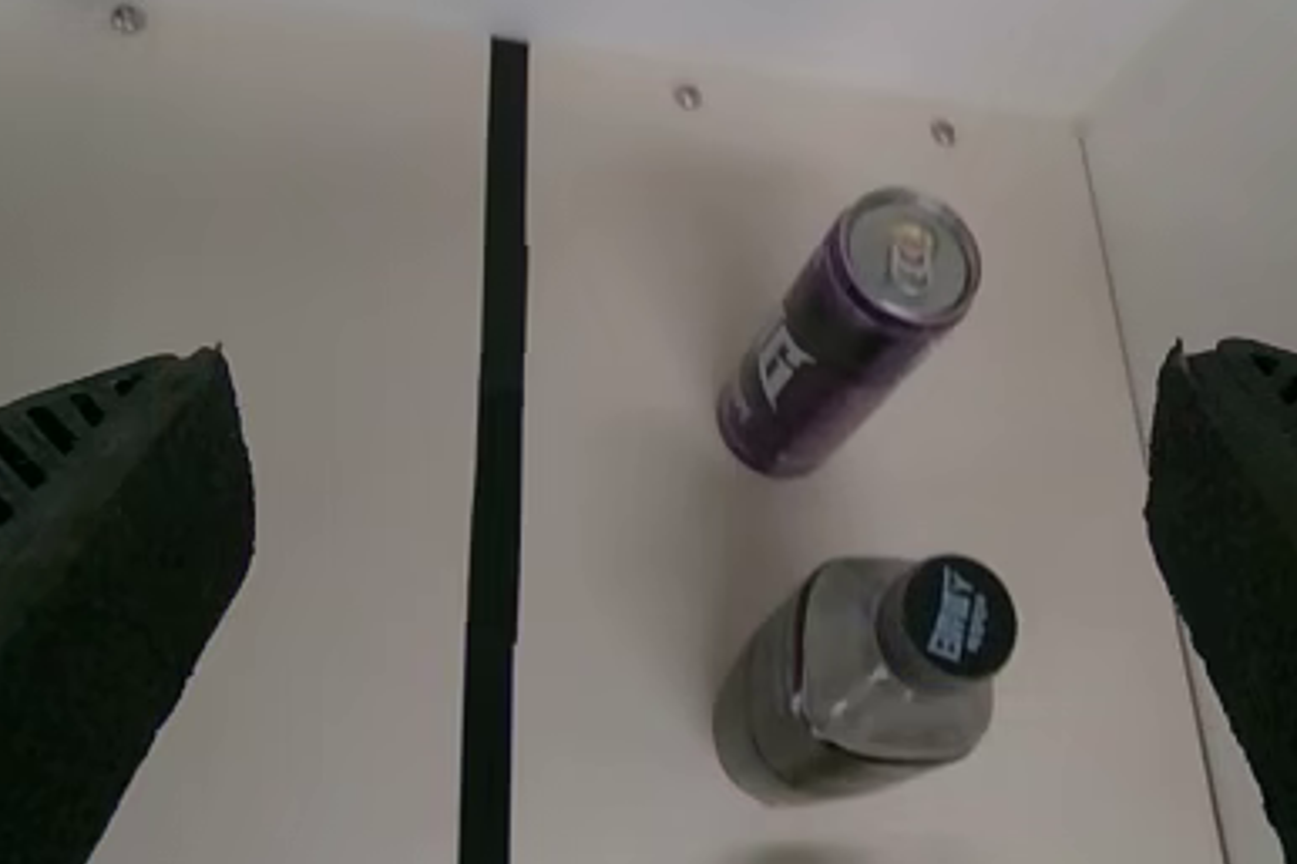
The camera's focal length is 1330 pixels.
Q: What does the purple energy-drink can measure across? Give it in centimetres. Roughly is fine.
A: 5 cm
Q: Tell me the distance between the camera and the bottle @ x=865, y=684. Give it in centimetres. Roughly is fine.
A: 41 cm
